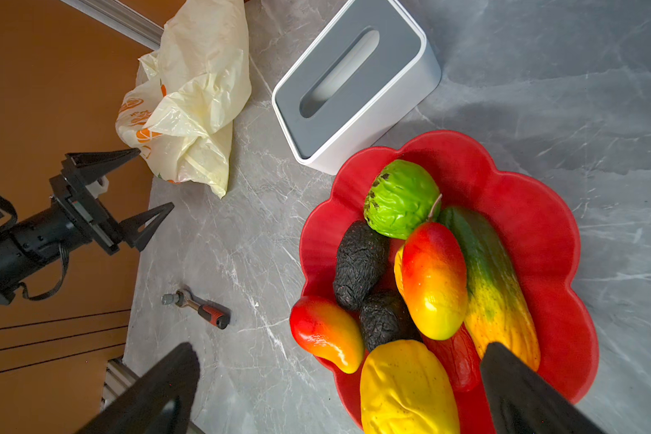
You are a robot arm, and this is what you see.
**Would an arrow drawn from the gripper pointing toward the round bumpy green fruit seen at (x=401, y=202) aim to the left or right? Format: JSON**
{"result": "right"}

**In the camera view, is neither 'the gripper is left of the round bumpy green fruit seen at (x=401, y=202)' nor 'the round bumpy green fruit seen at (x=401, y=202) is right of the gripper' false? Format: JSON**
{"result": "yes"}

